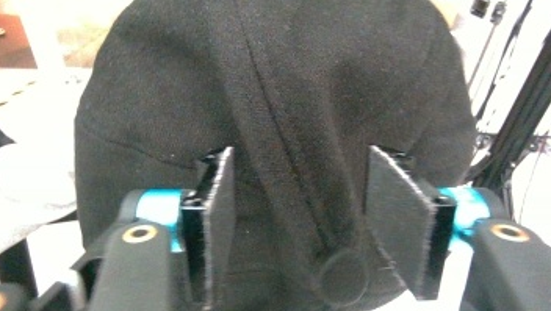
Could you figure out which of the spot at pixel 18,166 and the spot at pixel 446,158 is farther away? the spot at pixel 18,166
Please give distance of the spot at pixel 18,166 from the spot at pixel 487,128. Round it. 226 cm
What's the z-distance of the spot at pixel 143,111 from the camera? Round it. 15 cm
How far is the spot at pixel 482,178 from me, looking through this camera? Round it. 147 cm
Depth estimate for the spot at pixel 213,205, please. Round it. 8 cm
